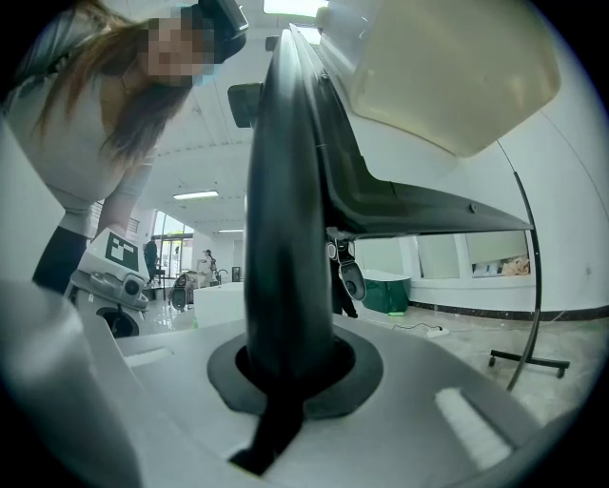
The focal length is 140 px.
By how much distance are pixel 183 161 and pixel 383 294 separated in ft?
13.483

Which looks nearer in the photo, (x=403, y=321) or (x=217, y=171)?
(x=403, y=321)

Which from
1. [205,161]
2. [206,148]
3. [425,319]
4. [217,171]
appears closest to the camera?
[425,319]

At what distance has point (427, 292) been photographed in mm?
1566

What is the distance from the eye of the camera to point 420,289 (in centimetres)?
167.8

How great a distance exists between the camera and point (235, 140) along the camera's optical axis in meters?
1.890

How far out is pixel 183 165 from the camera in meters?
2.095

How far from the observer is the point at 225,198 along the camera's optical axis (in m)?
3.585

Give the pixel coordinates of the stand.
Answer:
[528,358]

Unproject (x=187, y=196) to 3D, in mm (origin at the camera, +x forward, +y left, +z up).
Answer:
(2629, 2577, 965)

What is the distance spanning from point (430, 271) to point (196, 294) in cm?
327.0

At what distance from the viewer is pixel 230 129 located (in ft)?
5.467

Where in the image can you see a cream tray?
(447, 68)

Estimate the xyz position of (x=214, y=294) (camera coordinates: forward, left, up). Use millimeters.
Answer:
(1524, 1079, -656)

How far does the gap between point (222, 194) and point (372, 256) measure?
4.044 metres

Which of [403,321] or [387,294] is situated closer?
[403,321]

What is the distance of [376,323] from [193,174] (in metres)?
4.108

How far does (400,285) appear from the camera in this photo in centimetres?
175.5

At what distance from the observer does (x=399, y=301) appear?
172.4cm
